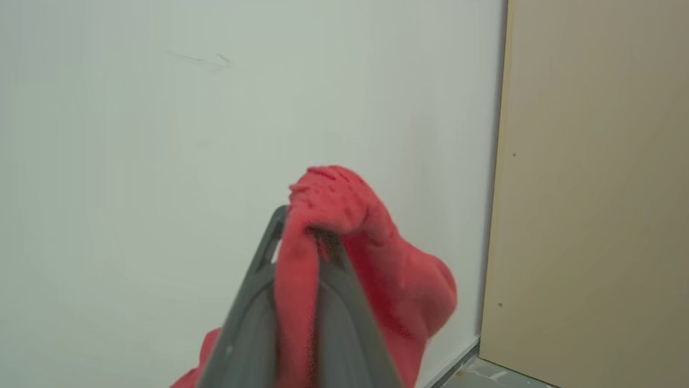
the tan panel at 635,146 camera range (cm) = 93
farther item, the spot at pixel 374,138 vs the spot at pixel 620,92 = spot at pixel 620,92
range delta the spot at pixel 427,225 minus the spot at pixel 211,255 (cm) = 44
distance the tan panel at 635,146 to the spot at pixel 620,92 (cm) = 13
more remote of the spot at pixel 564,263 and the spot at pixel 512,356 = spot at pixel 512,356
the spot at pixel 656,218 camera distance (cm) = 90
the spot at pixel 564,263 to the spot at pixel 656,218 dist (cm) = 23
